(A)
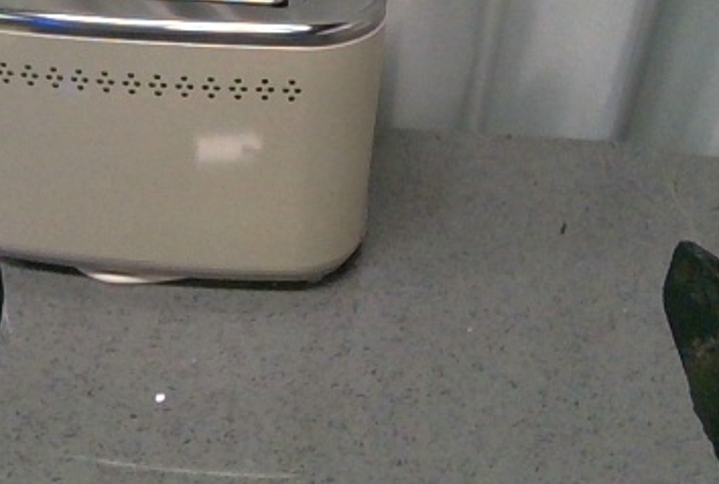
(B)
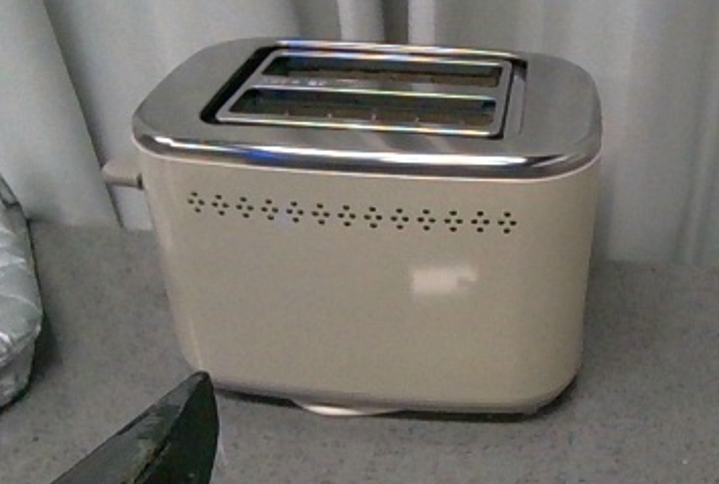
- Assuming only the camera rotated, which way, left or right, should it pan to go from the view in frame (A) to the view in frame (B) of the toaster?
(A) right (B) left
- (B)
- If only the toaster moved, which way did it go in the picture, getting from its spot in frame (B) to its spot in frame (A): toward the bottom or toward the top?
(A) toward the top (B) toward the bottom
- (A)
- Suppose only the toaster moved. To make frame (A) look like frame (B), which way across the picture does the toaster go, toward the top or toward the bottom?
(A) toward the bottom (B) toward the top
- (A)
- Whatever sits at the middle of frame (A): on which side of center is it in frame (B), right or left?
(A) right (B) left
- (A)
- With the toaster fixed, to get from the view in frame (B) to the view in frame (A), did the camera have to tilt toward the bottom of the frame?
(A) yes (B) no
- (A)
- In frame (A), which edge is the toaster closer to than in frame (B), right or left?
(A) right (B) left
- (B)
